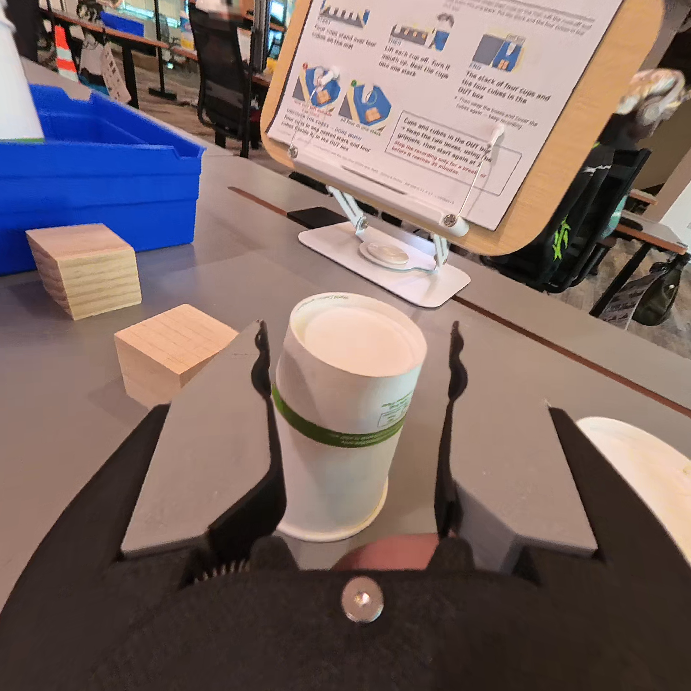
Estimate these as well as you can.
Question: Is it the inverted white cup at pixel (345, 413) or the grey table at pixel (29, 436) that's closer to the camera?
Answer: inverted white cup

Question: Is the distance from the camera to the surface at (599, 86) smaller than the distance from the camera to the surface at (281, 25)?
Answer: Yes.

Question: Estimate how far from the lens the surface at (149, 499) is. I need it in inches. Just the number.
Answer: 2.7

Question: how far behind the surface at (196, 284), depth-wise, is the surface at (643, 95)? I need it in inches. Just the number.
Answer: 39.6

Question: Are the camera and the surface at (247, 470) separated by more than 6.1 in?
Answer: No.

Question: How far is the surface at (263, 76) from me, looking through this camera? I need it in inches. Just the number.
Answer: 98.2

